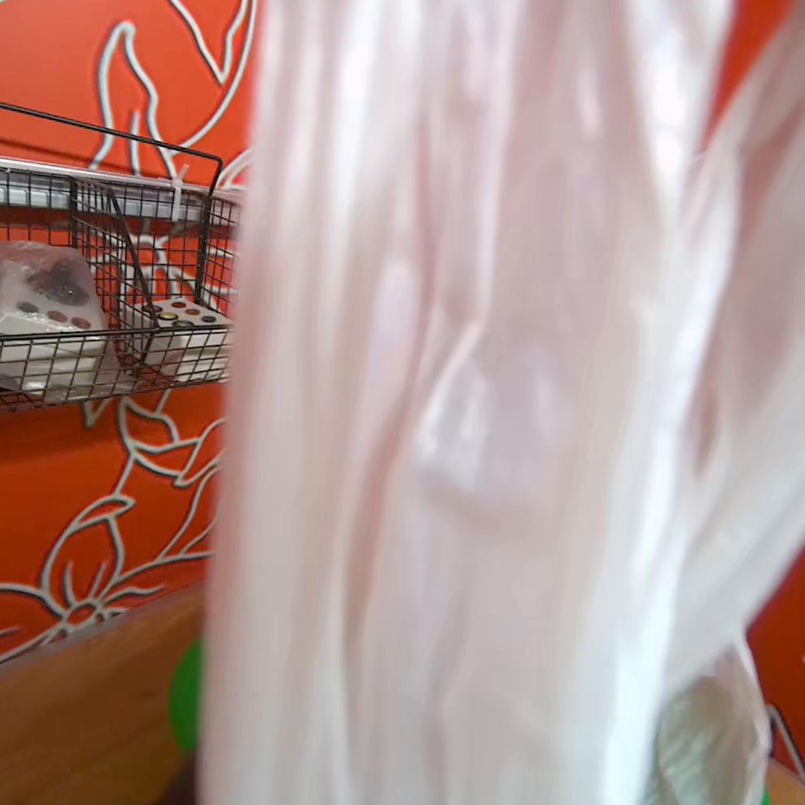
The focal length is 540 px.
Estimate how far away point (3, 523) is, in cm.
45.9
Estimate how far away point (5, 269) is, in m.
0.335
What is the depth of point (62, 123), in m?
0.412
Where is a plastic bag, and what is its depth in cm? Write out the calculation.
Pixel: (31, 290)
Edge pixels: (14, 390), (47, 244)
Size in the image = sqrt((47 - 14)^2 + (390 - 244)^2) = 150 px
Actual size ≈ 9.6 cm
Depth = focal length * actual size / size in the image = 540 * 9.6 / 150 = 34.6 cm
